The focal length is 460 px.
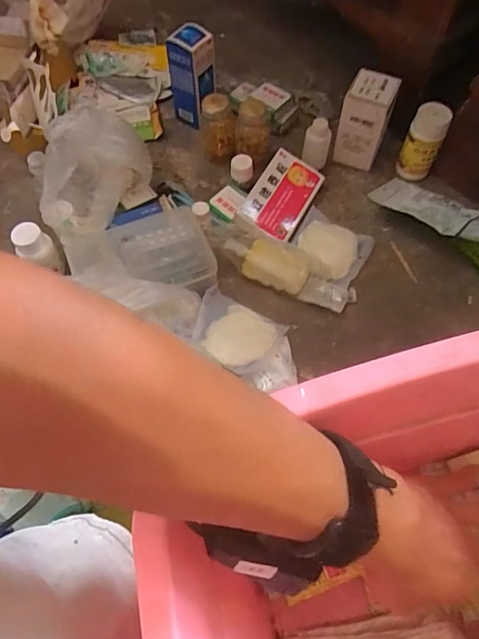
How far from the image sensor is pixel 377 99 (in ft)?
2.021

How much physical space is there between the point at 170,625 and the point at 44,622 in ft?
0.273

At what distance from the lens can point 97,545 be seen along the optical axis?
34.0 centimetres

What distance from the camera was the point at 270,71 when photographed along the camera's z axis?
79.5 cm

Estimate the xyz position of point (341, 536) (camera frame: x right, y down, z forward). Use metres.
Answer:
(0.050, 0.107, 0.225)

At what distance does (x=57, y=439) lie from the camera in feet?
0.466

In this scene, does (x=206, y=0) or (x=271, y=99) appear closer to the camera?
(x=271, y=99)

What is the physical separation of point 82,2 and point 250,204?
0.500 metres

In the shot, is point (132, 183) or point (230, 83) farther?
point (230, 83)

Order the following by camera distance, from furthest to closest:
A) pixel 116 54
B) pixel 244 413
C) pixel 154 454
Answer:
1. pixel 116 54
2. pixel 244 413
3. pixel 154 454

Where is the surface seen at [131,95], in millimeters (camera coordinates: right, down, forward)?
(-184, -381, 782)

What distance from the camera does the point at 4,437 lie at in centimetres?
13.7

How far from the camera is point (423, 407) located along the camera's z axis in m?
0.301

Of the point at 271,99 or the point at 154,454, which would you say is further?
the point at 271,99

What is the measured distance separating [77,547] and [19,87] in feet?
2.342

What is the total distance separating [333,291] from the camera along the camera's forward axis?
0.603 m

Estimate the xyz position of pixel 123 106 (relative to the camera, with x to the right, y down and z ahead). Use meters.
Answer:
(-0.196, -0.358, 0.770)

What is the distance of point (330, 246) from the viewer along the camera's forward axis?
0.623 metres

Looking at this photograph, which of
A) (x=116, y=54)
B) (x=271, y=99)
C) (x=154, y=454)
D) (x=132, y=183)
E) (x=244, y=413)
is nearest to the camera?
(x=154, y=454)

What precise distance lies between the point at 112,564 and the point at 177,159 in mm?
586

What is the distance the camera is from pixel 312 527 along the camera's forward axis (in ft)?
0.703

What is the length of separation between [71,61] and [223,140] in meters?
0.337

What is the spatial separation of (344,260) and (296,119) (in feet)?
0.928
